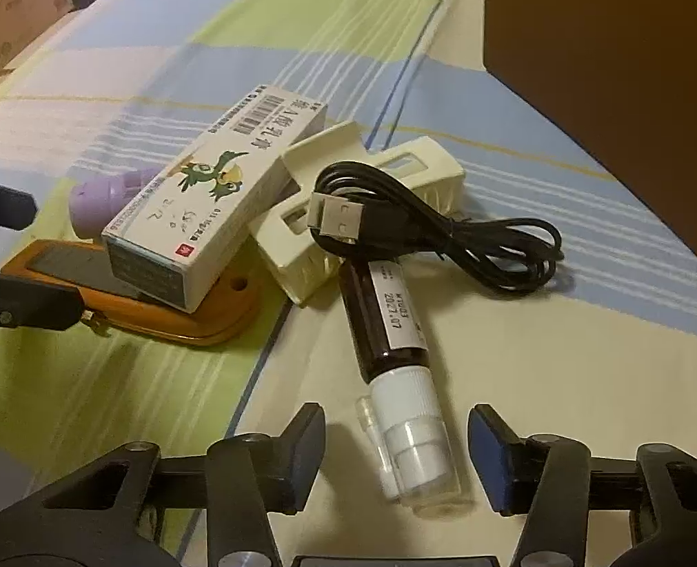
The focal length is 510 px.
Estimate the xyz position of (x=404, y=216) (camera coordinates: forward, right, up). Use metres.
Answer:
(0.173, 0.019, 0.022)

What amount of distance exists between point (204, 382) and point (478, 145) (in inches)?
6.57

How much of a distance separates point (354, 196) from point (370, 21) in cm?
22.3

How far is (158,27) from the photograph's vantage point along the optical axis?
14.89 inches

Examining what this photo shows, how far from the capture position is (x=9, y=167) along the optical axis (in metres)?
0.297

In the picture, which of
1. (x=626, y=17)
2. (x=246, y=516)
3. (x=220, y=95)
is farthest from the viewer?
(x=220, y=95)

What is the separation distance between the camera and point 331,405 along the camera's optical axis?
0.578 ft

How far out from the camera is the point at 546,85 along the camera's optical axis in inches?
9.23

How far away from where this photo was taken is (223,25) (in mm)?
359

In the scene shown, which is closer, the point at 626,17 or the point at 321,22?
the point at 626,17

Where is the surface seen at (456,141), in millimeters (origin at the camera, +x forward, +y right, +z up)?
(246, 53, 71)

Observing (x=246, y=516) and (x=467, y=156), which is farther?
(x=467, y=156)

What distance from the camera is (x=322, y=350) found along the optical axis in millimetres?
189

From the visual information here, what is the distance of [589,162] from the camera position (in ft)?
0.745

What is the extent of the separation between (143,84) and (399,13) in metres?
0.188

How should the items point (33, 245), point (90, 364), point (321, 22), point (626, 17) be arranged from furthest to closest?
point (321, 22) → point (33, 245) → point (90, 364) → point (626, 17)

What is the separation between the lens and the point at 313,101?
24.1 centimetres

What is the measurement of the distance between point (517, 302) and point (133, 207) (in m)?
0.146

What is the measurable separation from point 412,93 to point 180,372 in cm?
19.1

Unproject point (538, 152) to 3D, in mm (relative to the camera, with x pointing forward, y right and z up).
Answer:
(235, 92, 65)

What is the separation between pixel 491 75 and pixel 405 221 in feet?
0.516

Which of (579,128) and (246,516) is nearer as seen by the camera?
(246,516)

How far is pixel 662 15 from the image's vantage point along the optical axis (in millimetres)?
144
